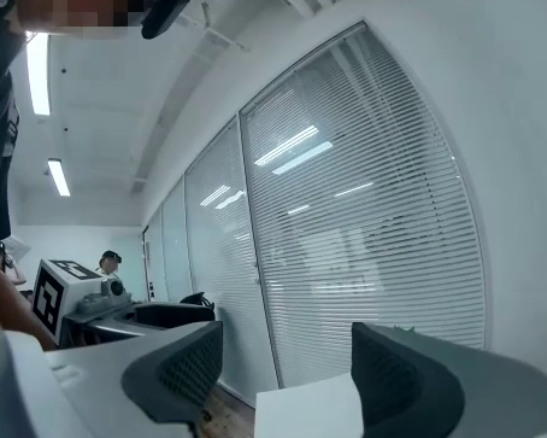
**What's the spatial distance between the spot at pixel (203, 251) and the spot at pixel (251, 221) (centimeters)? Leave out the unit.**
72

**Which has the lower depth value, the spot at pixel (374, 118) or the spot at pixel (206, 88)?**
spot at pixel (374, 118)

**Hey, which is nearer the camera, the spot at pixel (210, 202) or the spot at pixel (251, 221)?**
spot at pixel (251, 221)

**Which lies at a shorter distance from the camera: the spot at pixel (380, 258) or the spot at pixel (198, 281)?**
spot at pixel (380, 258)

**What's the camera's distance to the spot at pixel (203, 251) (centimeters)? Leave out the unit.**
154

